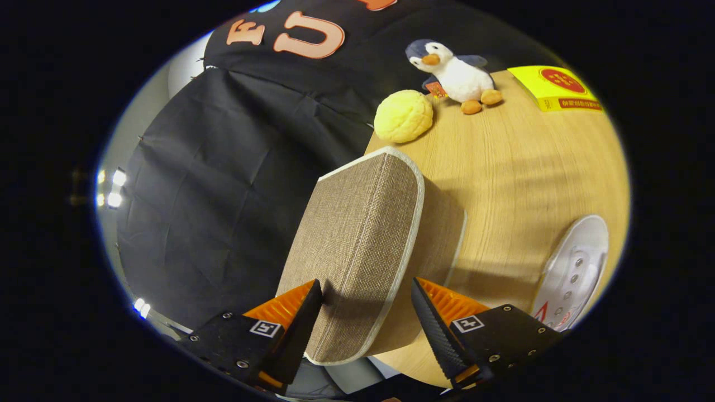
> Now determine: the surface at (411, 127) or the surface at (519, 193), which is farther from the camera?
The surface at (411, 127), I'd say.
> Along the viewing direction, how far away is the yellow bun-shaped toy located at (403, 115)?
Approximately 38.3 cm.
> Distance between the yellow bun-shaped toy located at (403, 115) and the surface at (519, 193) please
~32.6 cm
> From this vantage point, how far off is the surface at (313, 144)?
The surface at (313, 144) sits about 88.8 cm away.
> depth of the surface at (343, 297)
The surface at (343, 297) sits about 12.8 cm away.
> What depth does the camera see the surface at (260, 157) at?
It's 77.4 cm away.
> Estimate depth: the surface at (446, 314).
Close to 8.5 cm.
> From where this photo was taken, how far away is the surface at (449, 158)?
33.9 cm.
